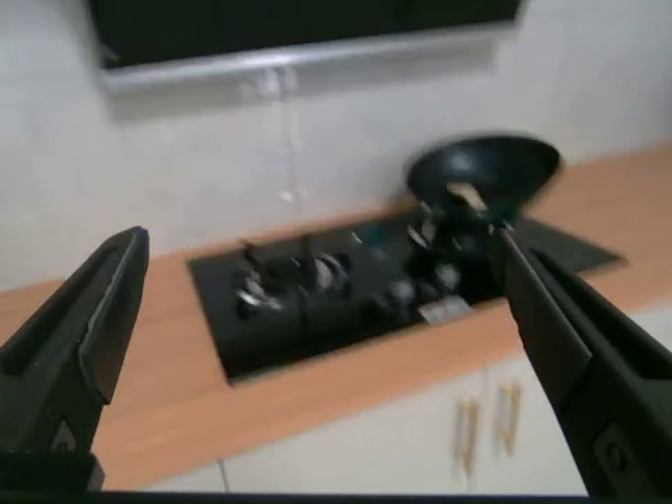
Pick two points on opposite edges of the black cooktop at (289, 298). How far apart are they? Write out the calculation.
Actual size ≈ 42.4 cm
Opposite edges: (209, 322), (435, 257)
Size in the image = sqrt((435 - 209)^2 + (322 - 257)^2) = 235 px
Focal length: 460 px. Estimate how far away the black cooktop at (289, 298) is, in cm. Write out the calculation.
Distance = focal length * actual size / size in the image = 460 * 42.4 / 235 = 83.0 cm
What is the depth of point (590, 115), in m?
1.176
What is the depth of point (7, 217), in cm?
85.0
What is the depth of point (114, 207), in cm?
90.5
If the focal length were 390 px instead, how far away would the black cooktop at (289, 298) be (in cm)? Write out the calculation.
Distance = focal length * actual size / size in the image = 390 * 42.4 / 235 = 70.4 cm
